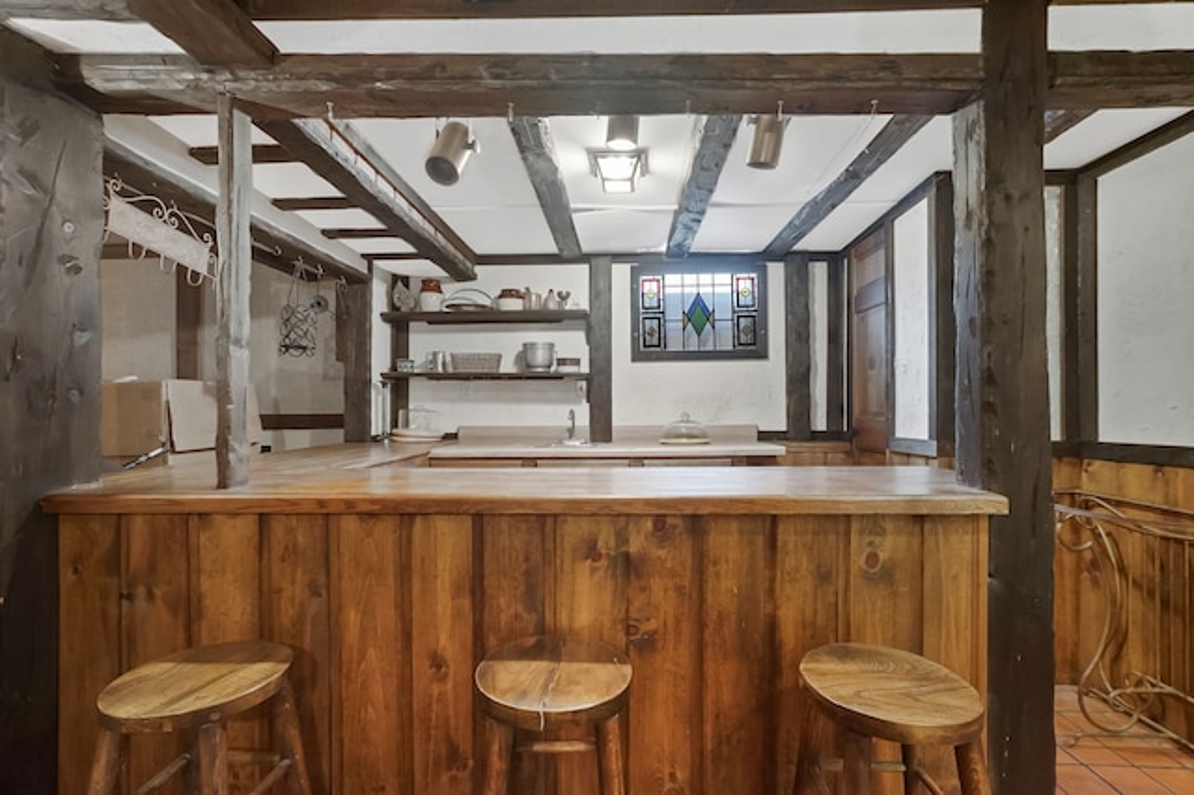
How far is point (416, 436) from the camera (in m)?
4.152
